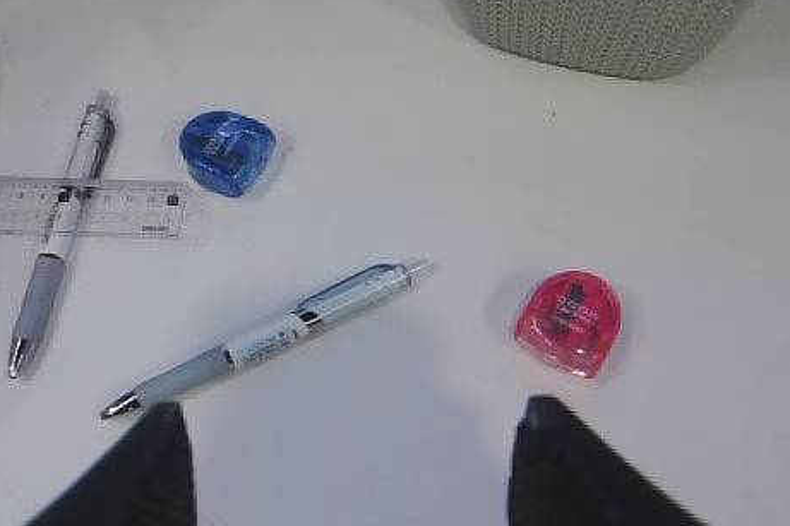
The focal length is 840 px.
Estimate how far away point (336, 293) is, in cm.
35.7
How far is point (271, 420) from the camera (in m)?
0.340
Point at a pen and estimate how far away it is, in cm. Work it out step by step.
Location: (379, 283)
Edge pixels: (106, 419), (424, 260)
Size in pixels = sqrt((424 - 106)**2 + (419 - 260)**2) = 356 px
True size ~ 14.8 cm
Depth = focal length * true size / size in pixels = 840 * 14.8 / 356 = 34.9 cm
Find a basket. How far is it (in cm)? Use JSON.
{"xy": [634, 5], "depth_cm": 35.7}
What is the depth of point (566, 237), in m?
0.374
